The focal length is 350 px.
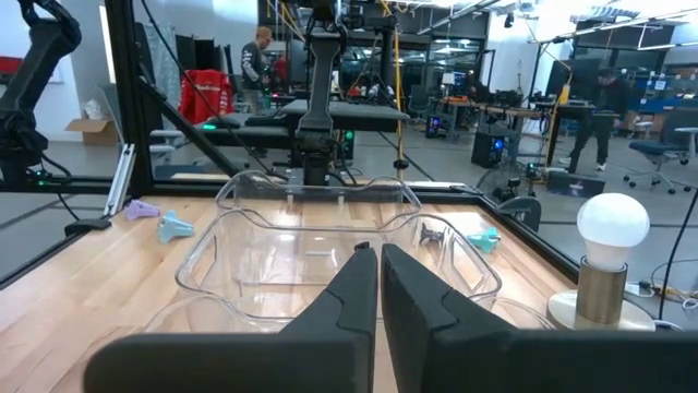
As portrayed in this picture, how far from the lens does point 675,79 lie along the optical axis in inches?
167.99

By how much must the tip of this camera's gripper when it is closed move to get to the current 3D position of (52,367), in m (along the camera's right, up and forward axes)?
(-0.269, -0.129, 0.198)

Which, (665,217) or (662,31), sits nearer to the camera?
(665,217)

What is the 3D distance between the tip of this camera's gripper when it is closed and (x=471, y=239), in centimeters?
53.4

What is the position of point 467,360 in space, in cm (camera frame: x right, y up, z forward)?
(1.7, -2.3, 4.9)

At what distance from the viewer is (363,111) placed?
119.1cm

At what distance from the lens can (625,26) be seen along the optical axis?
4218 millimetres

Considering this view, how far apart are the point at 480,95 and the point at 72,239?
4.665 metres

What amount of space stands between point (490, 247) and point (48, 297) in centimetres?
60.7

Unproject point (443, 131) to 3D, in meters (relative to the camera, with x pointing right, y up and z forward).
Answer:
(1.327, 0.927, 4.883)

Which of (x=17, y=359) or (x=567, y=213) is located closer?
(x=17, y=359)

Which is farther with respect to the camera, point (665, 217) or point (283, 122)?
point (665, 217)

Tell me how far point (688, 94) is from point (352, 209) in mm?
5507

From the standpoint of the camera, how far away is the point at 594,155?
12.332 ft

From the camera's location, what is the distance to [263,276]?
0.464 m

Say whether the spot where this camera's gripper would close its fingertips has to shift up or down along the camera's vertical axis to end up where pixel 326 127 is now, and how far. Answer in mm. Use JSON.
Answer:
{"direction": "up", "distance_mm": 164}

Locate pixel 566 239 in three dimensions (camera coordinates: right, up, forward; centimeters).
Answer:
(150.6, -28.2, 240.9)

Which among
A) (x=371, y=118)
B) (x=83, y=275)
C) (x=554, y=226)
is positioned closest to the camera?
(x=83, y=275)

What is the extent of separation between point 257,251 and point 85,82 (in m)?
4.284

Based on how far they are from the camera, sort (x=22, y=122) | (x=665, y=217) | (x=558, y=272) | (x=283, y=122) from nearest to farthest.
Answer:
(x=558, y=272) < (x=22, y=122) < (x=283, y=122) < (x=665, y=217)

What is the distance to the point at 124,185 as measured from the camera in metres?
0.671

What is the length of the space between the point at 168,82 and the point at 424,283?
4051 mm

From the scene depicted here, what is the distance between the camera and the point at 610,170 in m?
3.713

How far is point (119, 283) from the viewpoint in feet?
1.424

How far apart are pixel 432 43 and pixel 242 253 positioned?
4856mm

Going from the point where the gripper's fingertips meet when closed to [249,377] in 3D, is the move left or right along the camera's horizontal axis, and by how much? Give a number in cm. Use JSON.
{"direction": "left", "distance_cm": 2.0}

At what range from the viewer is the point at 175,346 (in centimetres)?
3.3
